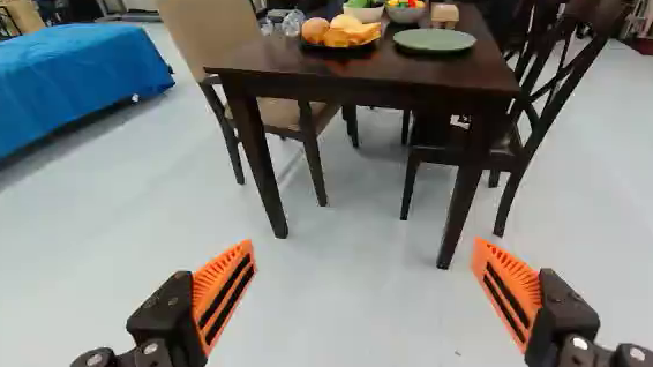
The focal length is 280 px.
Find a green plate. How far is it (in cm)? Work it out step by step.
Pixel: (434, 42)
Edge pixels: (395, 40), (475, 40)
Span in the image = 475 − 395 = 80 px
Actual span ≈ 25.0 cm
Depth = focal length × actual span ÷ span in the image = 280 × 25.0 ÷ 80 = 87.5 cm
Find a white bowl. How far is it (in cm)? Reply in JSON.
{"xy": [374, 13], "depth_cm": 102.2}
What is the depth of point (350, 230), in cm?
116.4
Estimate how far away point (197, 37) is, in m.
0.966
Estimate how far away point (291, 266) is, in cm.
104.5
